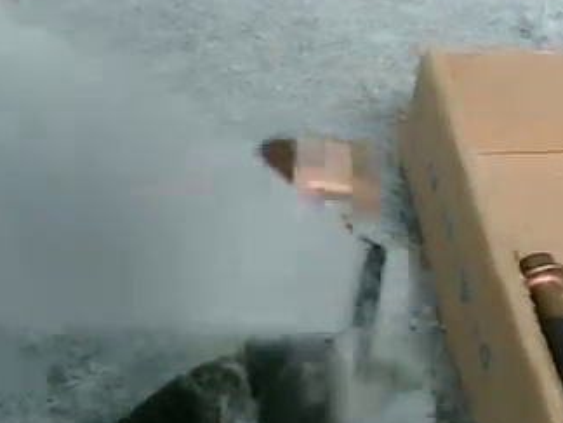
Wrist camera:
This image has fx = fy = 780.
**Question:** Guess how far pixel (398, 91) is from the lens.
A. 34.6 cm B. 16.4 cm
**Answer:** A. 34.6 cm

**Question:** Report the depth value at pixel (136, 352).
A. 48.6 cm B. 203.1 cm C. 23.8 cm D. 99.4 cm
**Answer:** C. 23.8 cm

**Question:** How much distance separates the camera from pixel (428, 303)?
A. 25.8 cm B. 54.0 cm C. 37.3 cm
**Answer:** A. 25.8 cm

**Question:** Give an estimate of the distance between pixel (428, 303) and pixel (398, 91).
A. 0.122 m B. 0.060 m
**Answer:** A. 0.122 m

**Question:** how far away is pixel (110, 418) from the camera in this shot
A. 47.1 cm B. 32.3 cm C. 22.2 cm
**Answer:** C. 22.2 cm

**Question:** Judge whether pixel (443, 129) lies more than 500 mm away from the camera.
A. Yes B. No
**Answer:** B. No

